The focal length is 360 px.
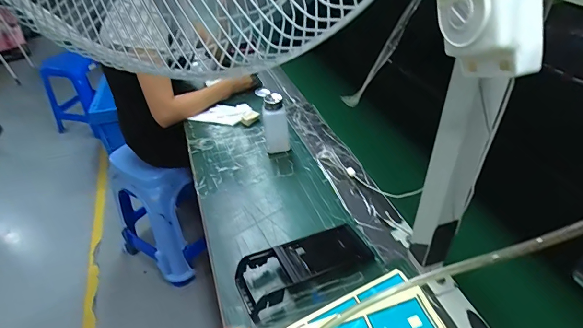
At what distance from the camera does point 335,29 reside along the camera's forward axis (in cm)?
24.1

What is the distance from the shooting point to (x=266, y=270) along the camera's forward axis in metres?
0.599

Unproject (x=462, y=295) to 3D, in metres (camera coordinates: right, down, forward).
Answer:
(0.254, 0.196, 0.540)

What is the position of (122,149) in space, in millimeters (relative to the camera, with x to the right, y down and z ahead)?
(-601, -52, 1290)

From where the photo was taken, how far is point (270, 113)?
80.5 centimetres

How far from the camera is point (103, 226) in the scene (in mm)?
1511

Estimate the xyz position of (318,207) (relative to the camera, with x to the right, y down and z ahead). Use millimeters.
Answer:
(51, 83, 691)

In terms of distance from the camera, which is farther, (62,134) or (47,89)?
(62,134)

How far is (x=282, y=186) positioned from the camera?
76.1 cm

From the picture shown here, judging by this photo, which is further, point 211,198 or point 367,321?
point 211,198

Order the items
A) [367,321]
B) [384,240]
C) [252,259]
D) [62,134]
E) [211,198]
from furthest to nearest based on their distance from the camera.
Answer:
[62,134] > [211,198] > [384,240] > [252,259] > [367,321]

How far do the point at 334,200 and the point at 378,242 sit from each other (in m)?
0.129

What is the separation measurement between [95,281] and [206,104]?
0.946m

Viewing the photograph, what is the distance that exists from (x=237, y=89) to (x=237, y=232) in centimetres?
50.9

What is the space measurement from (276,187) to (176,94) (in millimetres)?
421

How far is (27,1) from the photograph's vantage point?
265 mm

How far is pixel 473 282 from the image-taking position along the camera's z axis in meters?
0.521

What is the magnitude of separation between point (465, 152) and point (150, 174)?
104.9cm

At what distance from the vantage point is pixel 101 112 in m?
1.722

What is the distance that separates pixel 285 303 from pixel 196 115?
2.065 ft

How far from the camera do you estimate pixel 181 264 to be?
1.393m

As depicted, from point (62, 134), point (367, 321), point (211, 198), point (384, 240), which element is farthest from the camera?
point (62, 134)

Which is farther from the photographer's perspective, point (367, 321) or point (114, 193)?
point (114, 193)
